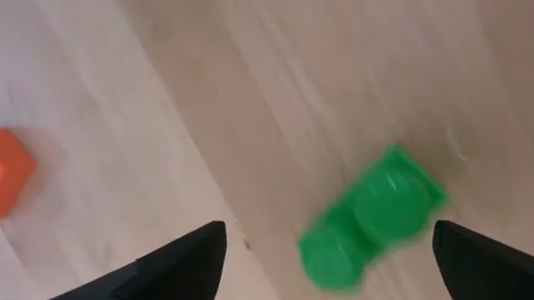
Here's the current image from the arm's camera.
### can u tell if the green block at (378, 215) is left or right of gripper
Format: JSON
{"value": "right"}

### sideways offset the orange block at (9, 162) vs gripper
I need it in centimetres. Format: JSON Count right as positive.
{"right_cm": -19.2}

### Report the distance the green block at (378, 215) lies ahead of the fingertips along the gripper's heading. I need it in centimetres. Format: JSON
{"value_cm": 1.0}

